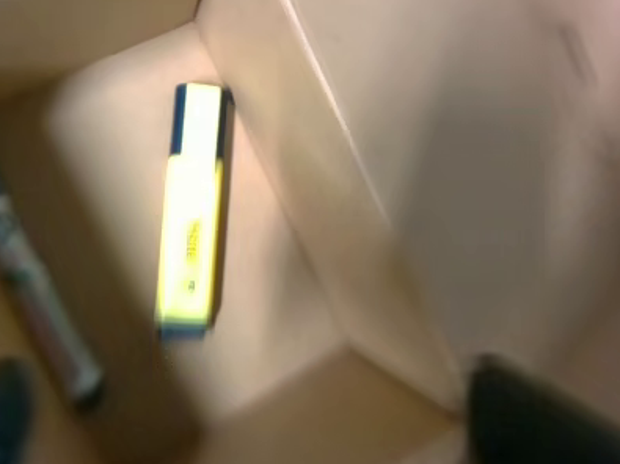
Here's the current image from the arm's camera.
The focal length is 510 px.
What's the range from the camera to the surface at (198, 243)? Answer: ~233 millimetres
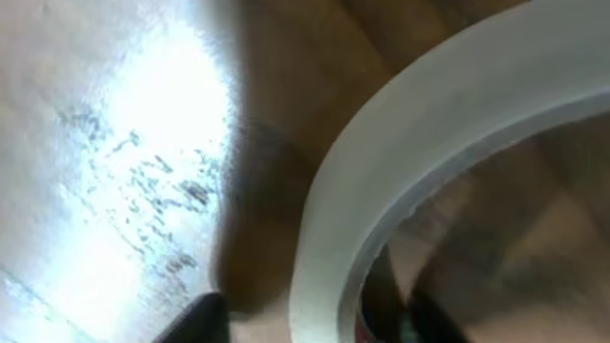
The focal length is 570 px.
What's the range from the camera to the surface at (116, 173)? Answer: ~85 millimetres
